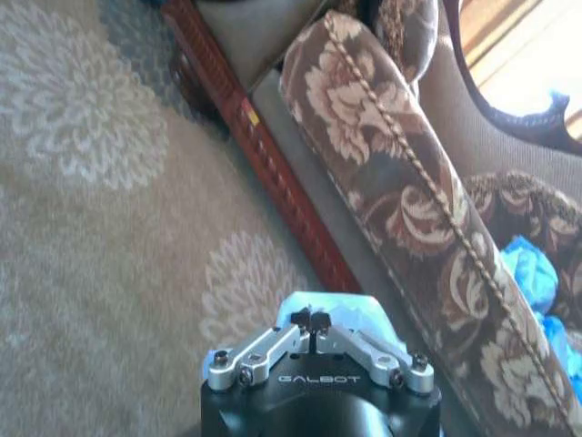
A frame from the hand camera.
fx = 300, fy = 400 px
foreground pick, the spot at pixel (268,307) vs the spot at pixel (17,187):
spot at pixel (17,187)
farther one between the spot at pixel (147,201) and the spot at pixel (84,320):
spot at pixel (147,201)
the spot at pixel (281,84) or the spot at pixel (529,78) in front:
spot at pixel (281,84)
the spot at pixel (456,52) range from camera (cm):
133.8
